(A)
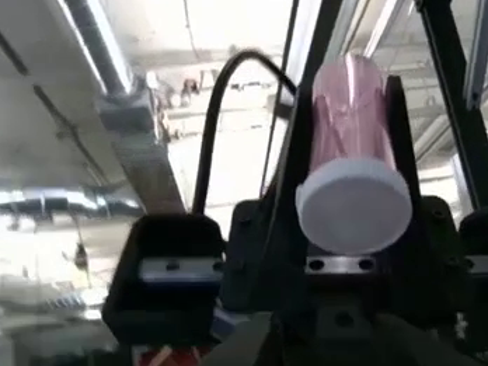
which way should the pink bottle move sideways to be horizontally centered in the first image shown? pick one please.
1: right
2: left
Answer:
2: left
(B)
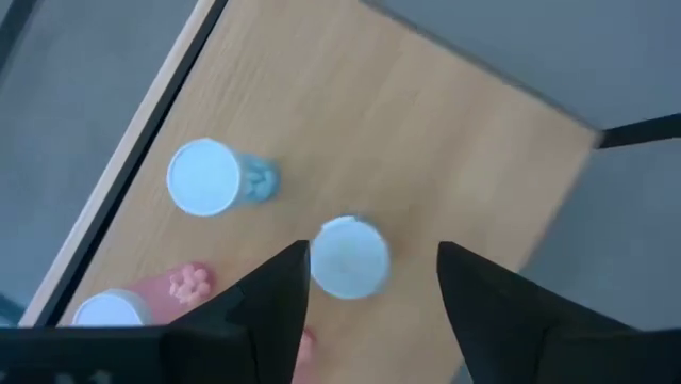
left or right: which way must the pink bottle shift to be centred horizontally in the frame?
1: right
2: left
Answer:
1: right
